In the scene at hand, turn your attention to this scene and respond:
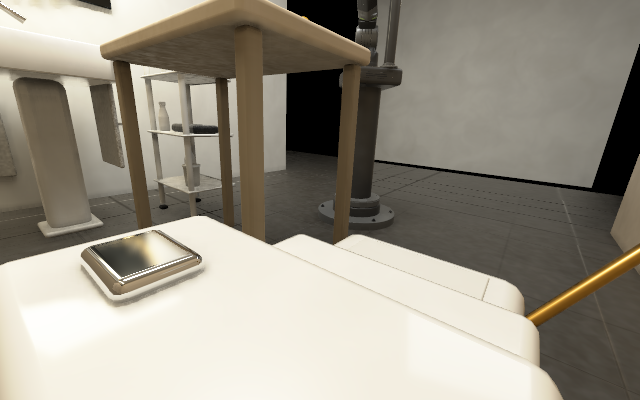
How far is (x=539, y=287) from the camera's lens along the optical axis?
1036 mm

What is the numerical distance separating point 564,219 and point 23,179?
3.42 m

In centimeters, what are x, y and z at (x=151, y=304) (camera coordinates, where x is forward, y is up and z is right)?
(16.2, -6.3, -10.1)

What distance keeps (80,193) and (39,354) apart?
5.238 feet

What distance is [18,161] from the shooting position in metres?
1.54

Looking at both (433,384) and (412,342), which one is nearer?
(433,384)

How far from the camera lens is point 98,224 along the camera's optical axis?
54.22 inches

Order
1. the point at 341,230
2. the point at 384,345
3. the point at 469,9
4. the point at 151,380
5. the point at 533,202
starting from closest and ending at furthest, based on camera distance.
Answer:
the point at 151,380
the point at 384,345
the point at 341,230
the point at 533,202
the point at 469,9

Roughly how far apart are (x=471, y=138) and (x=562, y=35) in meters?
1.31

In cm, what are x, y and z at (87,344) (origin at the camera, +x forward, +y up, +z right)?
(13.2, -7.1, -11.4)

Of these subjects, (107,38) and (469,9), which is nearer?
(107,38)

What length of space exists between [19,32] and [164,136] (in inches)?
47.63

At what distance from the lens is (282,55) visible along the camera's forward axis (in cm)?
77.0

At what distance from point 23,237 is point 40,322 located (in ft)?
5.41

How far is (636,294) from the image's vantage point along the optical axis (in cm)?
101.9

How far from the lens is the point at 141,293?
16.8 centimetres

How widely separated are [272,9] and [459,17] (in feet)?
12.92

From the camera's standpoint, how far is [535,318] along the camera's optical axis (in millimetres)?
563

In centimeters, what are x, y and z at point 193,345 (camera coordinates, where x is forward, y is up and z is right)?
(13.5, -7.3, -6.3)

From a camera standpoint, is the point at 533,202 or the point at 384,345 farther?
the point at 533,202

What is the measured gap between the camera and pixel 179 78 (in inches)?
49.93

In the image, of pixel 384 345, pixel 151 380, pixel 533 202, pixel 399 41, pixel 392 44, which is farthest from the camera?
pixel 399 41

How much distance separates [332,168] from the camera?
3470 mm
